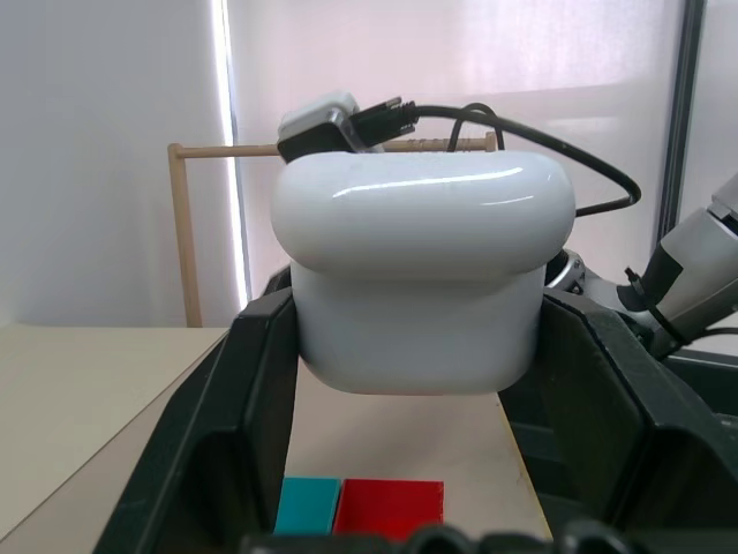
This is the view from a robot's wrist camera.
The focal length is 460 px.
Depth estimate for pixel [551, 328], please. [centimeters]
8.9cm
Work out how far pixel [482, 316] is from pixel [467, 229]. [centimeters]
2.1cm
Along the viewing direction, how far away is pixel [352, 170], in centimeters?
7.8cm
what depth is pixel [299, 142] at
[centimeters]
22.4cm
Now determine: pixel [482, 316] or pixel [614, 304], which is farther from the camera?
Pixel [614, 304]
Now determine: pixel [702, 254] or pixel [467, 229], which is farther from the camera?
Pixel [702, 254]
